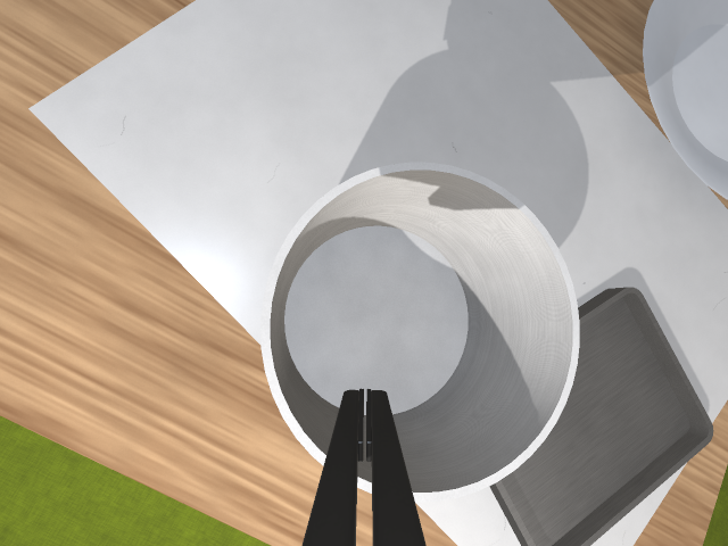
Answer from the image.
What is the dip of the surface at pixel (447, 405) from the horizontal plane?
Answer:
88°
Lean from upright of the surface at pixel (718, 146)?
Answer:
90°
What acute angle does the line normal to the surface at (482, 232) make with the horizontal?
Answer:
1°
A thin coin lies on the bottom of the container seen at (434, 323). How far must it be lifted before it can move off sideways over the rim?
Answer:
3.7in
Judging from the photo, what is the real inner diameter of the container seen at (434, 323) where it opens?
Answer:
5.2in
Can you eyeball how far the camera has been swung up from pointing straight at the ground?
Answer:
12°
